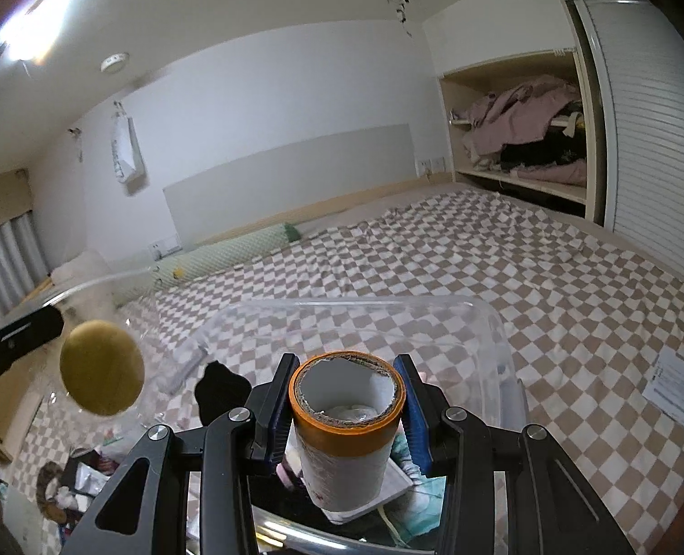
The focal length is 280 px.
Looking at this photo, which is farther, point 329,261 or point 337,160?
point 337,160

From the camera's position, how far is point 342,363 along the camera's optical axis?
0.346 ft

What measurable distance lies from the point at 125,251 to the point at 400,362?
4.689 feet

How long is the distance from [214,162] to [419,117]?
0.97 m

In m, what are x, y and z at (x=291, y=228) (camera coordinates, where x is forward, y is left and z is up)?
(1.186, 0.219, 0.211)

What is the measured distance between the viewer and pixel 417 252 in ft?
2.66

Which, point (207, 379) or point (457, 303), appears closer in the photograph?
point (457, 303)

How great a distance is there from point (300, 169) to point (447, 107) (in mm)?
809

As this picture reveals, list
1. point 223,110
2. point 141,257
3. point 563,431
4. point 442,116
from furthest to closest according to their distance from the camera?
point 442,116
point 141,257
point 223,110
point 563,431

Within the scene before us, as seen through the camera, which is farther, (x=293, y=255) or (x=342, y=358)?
(x=293, y=255)

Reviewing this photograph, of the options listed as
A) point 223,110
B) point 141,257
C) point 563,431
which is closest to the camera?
point 563,431

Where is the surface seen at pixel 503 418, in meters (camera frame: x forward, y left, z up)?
(0.155, -0.114, -0.099)

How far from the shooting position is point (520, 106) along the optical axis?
760mm

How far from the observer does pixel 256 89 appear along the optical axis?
948 mm

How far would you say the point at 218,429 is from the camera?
0.218ft

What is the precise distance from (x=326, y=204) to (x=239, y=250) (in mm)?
443

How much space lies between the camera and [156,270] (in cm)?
103.9

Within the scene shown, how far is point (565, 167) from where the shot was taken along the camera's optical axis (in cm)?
76.4

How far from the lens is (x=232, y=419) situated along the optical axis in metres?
0.07

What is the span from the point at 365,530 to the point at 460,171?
149.2 cm

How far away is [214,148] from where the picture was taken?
1006mm

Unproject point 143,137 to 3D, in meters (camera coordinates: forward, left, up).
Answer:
(0.875, 0.860, 0.620)

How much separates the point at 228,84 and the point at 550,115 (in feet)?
4.07
